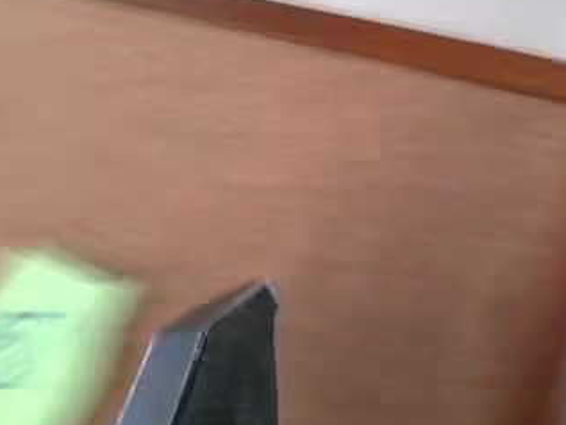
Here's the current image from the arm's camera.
point (422,100) depth estimate: 235 mm
3D dist point (559,111) to point (497,91): 22 mm
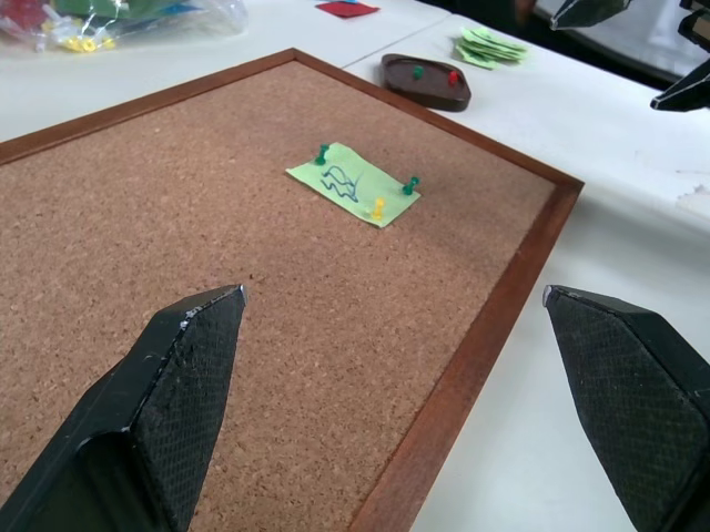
point (179,84) depth estimate: 339 mm
3D dist the green note located at (353,185) to point (414,73): 207 mm
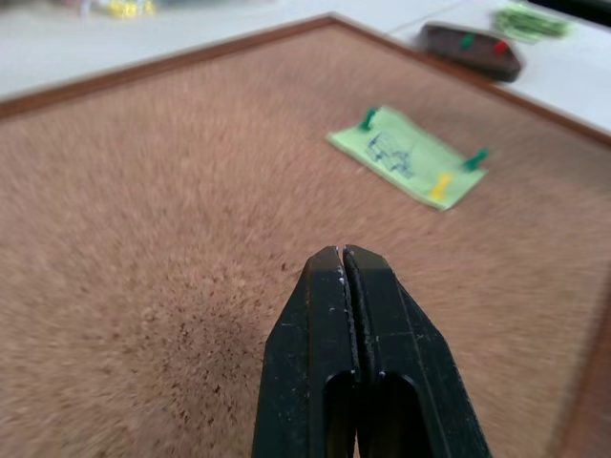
the dark tray located at (469,50) depth estimate: 337 mm
3D dist point (292,59) to the dark tray located at (469,50): 172 mm
